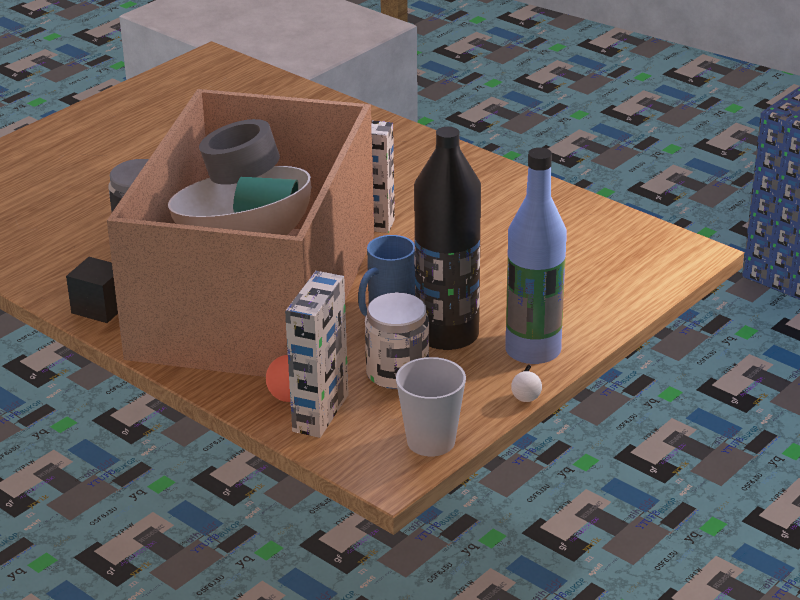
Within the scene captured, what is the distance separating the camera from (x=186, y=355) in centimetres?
234.6

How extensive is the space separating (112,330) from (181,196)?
21.0cm

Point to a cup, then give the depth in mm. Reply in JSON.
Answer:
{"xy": [430, 403], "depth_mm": 2131}

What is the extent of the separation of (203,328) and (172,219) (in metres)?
0.23

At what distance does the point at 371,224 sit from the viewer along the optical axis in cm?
260.7

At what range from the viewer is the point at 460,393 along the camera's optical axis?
84.57 inches

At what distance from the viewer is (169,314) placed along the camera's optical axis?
231.4 centimetres

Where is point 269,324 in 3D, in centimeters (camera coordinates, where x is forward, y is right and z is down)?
(228.7, -17.0, 3.2)

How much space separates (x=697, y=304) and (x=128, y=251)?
1.96 m

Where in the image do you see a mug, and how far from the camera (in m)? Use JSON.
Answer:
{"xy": [388, 268], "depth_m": 2.376}

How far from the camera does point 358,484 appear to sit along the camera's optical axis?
2148 millimetres

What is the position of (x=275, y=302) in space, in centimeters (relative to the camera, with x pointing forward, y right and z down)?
(226.6, -16.1, 0.3)

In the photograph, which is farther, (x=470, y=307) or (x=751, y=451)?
(x=751, y=451)

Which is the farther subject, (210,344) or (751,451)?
(751,451)

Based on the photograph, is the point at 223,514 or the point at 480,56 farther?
the point at 480,56

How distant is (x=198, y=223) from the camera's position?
233.1 centimetres

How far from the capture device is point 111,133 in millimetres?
2915

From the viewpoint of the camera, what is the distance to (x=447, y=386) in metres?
2.20

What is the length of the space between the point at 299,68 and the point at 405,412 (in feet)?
5.92
